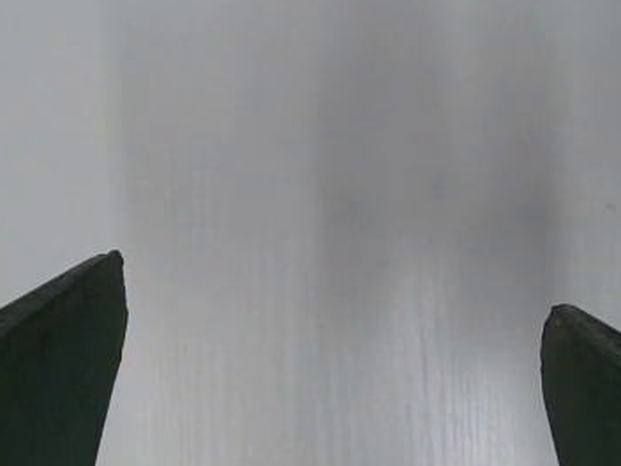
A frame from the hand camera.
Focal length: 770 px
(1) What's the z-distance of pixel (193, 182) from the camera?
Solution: 0.279 m
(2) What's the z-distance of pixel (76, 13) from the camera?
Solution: 0.291 m
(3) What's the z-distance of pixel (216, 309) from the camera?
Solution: 0.278 m
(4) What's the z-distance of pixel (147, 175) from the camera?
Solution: 0.285 m
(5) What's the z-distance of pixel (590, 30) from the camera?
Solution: 0.235 m
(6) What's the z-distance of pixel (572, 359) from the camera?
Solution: 0.126 m
